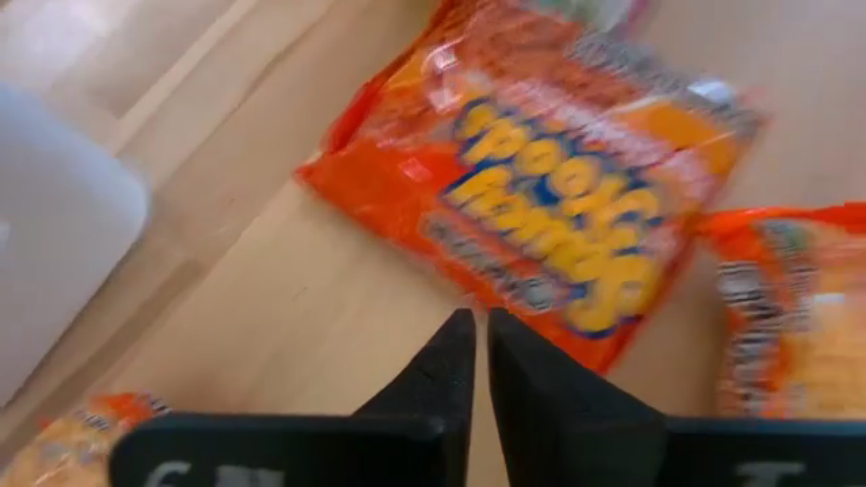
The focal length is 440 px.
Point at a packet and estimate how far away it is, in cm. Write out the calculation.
Pixel: (531, 154)
Edge pixels: (398, 59), (685, 247)
Size in the image = √((685 - 398)² + (247 - 59)²) = 343 px
Physical size ≈ 12.7 cm
Depth = focal length · physical size / size in the image = 440 · 12.7 / 343 = 16.3 cm
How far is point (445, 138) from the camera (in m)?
0.162
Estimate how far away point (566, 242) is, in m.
0.148
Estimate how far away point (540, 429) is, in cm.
6.5
